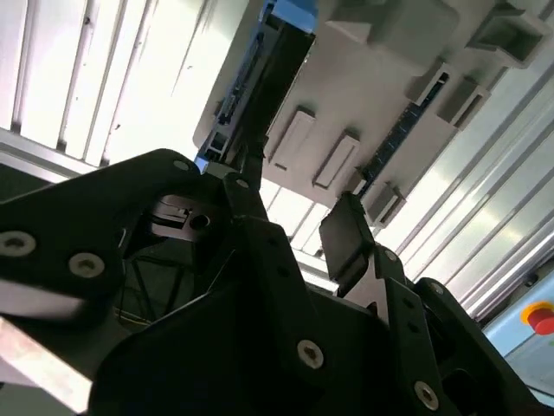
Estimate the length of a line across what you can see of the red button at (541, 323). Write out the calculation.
Actual size ≈ 2.7 cm
Edge pixels: (541, 308), (541, 334)
Size in the image = 334 - 308 = 26 px
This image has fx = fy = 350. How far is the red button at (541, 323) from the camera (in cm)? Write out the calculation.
Depth = focal length * actual size / size in the image = 350 * 2.7 / 26 = 36.3 cm
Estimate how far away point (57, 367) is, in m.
0.056
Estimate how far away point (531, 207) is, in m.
0.359
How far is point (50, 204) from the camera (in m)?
0.070
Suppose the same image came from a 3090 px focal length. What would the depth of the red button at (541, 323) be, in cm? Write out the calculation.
Depth = focal length * actual size / size in the image = 3090 * 2.7 / 26 = 320.9 cm
